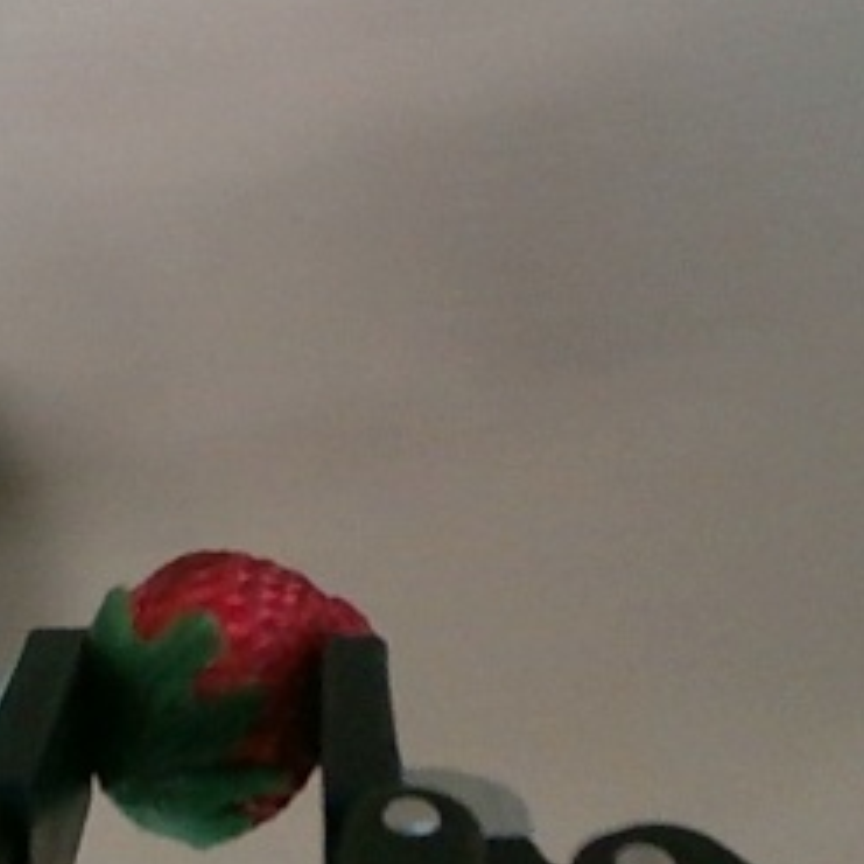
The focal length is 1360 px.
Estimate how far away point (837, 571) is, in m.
0.28
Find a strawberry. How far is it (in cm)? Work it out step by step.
Location: (211, 652)
Edge pixels: (148, 828), (258, 560)
Size in pixels = √((258 − 148)² + (828 − 560)²) = 290 px
Physical size ≈ 3.2 cm
Depth = focal length × physical size ÷ size in pixels = 1360 × 3.2 ÷ 290 = 15.0 cm
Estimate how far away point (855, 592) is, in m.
0.28
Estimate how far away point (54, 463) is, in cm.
25.9
